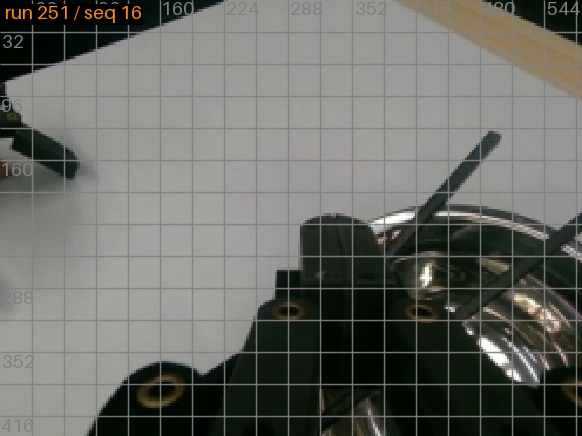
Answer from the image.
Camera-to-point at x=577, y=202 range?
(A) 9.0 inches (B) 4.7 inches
(A) 9.0 inches
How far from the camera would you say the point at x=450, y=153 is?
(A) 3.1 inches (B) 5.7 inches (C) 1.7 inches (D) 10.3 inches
(D) 10.3 inches
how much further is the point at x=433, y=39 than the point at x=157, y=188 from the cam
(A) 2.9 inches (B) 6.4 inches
(A) 2.9 inches
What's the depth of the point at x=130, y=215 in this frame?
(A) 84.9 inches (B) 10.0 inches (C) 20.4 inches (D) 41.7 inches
(B) 10.0 inches
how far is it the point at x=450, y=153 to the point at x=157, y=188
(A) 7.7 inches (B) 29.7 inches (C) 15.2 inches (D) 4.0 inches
(A) 7.7 inches
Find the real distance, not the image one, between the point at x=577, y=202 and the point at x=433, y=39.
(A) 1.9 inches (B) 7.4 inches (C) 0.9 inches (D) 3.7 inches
(B) 7.4 inches
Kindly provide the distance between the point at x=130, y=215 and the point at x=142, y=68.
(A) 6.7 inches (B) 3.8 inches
(A) 6.7 inches
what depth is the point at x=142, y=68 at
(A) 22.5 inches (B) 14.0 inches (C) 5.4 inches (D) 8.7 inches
(B) 14.0 inches
